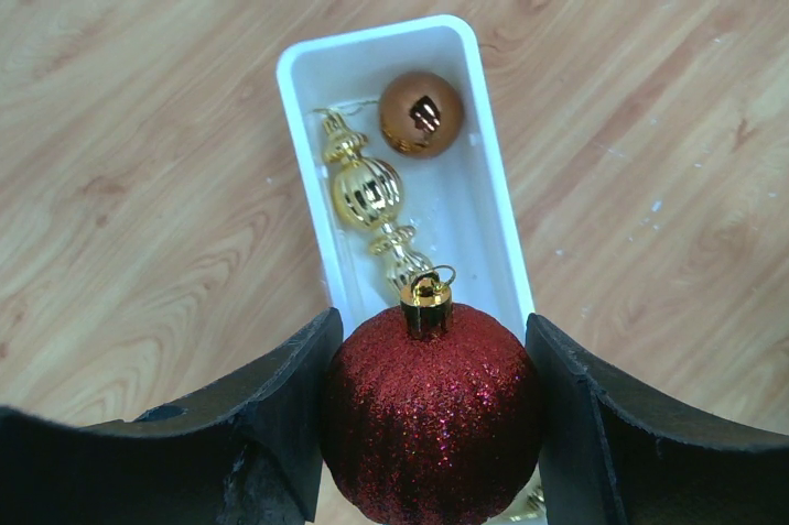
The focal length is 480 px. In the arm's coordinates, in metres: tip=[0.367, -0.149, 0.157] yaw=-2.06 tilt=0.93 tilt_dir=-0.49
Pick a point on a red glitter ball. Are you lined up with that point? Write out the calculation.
Red glitter ball: pixel (431, 423)
Going straight down, the gripper lands at: (433, 324)
Offset right in the picture ≈ 0.000 m
Offset up in the picture ≈ -0.016 m
Picture right, in the arm's axes = (cos(yaw), sin(yaw)) = (cos(-2.06), sin(-2.06)) = (-0.470, -0.883)
Picture up, in the arm's axes = (-sin(yaw), cos(yaw)) = (0.883, -0.470)
Move = offset right × picture right + offset up × picture up = 0.000 × (-0.470, -0.883) + (-0.016) × (0.883, -0.470) = (-0.014, 0.008) m
Goal = tip + move = (0.367, -0.149) + (-0.014, 0.008) = (0.353, -0.141) m
Length of the move = √((-0.014)² + 0.008²) = 0.016 m
Lined up (within 0.02 m)? 0.016 < 0.02, so yes
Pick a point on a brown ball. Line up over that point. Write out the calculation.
Brown ball: pixel (421, 112)
Going straight down, the gripper lands at: (433, 324)
Offset right in the picture ≈ -0.006 m
Offset up in the picture ≈ 0.103 m
Picture right, in the arm's axes = (cos(yaw), sin(yaw)) = (cos(-2.06), sin(-2.06)) = (-0.470, -0.883)
Picture up, in the arm's axes = (-sin(yaw), cos(yaw)) = (0.883, -0.470)
Move = offset right × picture right + offset up × picture up = -0.006 × (-0.470, -0.883) + 0.103 × (0.883, -0.470) = (0.094, -0.043) m
Goal = tip + move = (0.367, -0.149) + (0.094, -0.043) = (0.461, -0.192) m
Length of the move = √(0.094² + (-0.043)²) = 0.103 m
Already lined up (within 0.02 m)? 0.103 ≥ 0.02, so no
